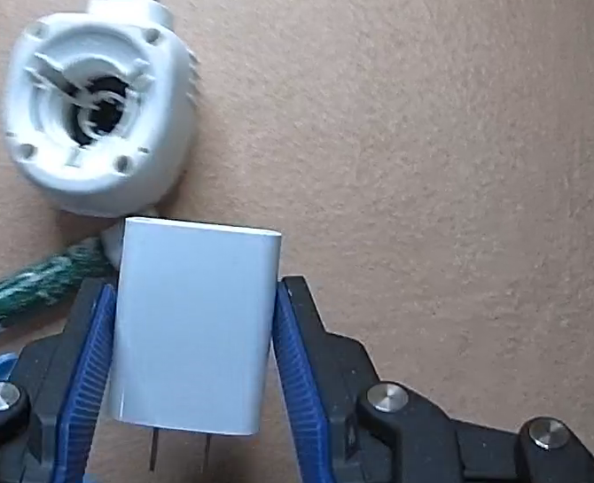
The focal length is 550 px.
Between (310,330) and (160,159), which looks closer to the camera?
(310,330)

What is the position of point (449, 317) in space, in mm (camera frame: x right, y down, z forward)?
(52, 27, 180)

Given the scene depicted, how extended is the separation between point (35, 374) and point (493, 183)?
0.163m

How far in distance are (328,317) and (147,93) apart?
9.0 centimetres

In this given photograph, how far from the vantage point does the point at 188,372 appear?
0.113 meters

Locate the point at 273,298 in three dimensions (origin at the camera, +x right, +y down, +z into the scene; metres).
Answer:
(-0.005, 0.012, 0.117)

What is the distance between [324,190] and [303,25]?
0.216ft

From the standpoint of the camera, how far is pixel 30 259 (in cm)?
17.3

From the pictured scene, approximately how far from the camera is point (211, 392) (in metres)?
0.114

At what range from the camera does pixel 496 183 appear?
0.191 meters

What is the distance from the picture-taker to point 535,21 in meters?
0.207

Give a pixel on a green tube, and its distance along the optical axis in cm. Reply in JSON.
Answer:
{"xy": [35, 287], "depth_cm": 15.7}

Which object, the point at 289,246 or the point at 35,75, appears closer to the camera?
the point at 35,75

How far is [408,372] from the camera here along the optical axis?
0.577 feet

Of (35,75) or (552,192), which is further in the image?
(552,192)

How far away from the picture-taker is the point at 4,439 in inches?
2.67

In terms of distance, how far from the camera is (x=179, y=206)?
0.181m

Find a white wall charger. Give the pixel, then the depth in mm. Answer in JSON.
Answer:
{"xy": [191, 323], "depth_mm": 114}

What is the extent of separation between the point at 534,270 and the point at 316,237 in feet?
0.265
